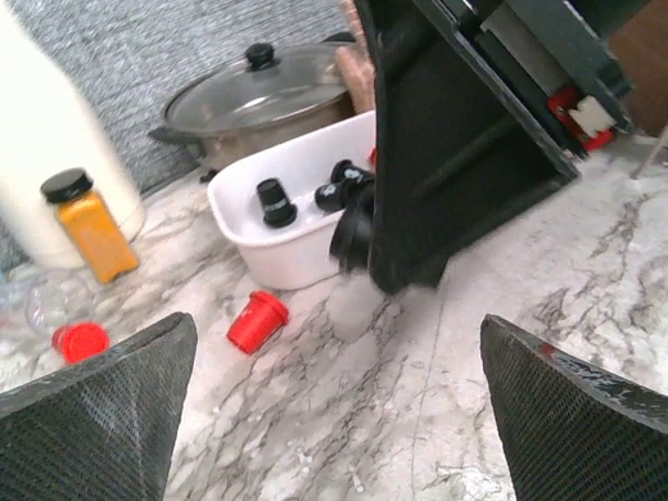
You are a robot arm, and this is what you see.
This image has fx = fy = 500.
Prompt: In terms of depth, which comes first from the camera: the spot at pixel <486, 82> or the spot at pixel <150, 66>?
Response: spot at pixel <486, 82>

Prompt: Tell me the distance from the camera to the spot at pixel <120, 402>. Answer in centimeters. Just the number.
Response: 10.1

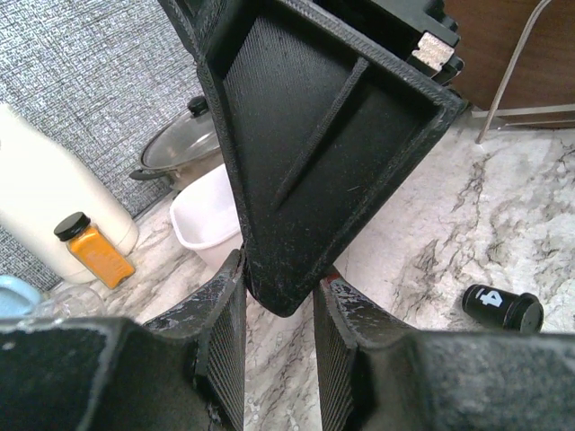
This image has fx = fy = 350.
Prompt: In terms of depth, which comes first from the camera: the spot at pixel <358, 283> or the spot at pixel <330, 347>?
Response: spot at pixel <330, 347>

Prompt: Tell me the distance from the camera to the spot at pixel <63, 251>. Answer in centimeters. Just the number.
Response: 48.4

